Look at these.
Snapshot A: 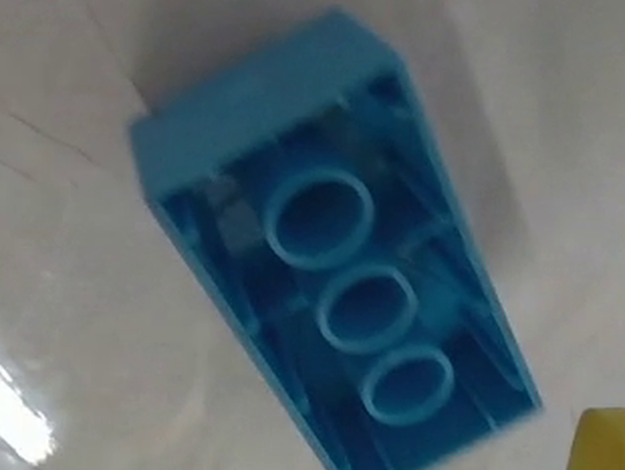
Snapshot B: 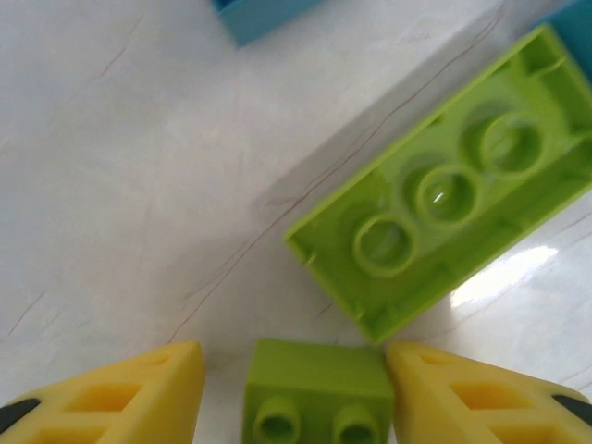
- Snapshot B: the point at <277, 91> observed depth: 83 mm
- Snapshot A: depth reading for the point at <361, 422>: 122 mm
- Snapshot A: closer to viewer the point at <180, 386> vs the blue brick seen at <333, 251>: The blue brick seen at <333, 251>
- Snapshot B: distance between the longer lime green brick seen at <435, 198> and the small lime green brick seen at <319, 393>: 47 mm
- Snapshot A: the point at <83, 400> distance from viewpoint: 126 mm
